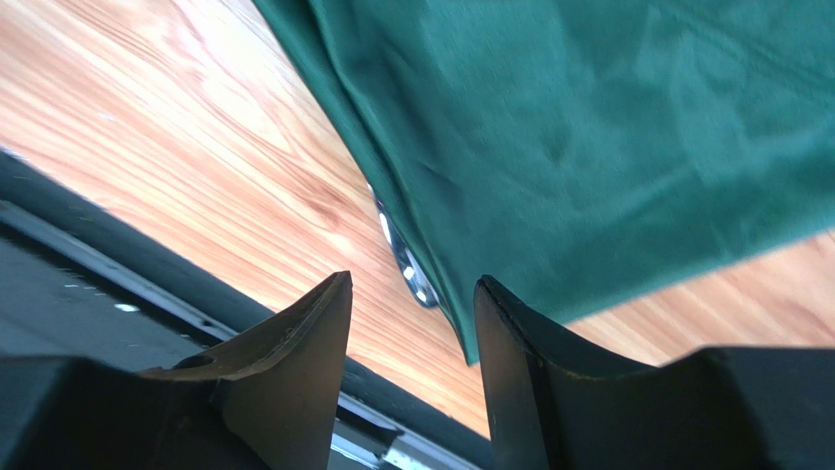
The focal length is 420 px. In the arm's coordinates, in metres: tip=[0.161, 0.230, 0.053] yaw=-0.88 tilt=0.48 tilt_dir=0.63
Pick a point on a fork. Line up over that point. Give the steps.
Fork: at (400, 256)
Spot straight below the gripper: (409, 238)
Error right in the picture ≈ -0.004 m
Error up in the picture ≈ -0.010 m
Picture right, in the arm's axes = (cos(yaw), sin(yaw)) = (cos(-0.88), sin(-0.88)) = (0.637, -0.771)
Picture up, in the arm's axes = (-sin(yaw), cos(yaw)) = (0.771, 0.637)
Move = error right × picture right + error up × picture up = -0.004 × (0.637, -0.771) + (-0.010) × (0.771, 0.637) = (-0.010, -0.003) m
Target = tip + move = (0.161, 0.230) + (-0.010, -0.003) = (0.151, 0.227) m
Distance to move = √((-0.010)² + (-0.003)²) = 0.010 m
Already lined up (within 0.02 m)? 0.010 < 0.02, so yes
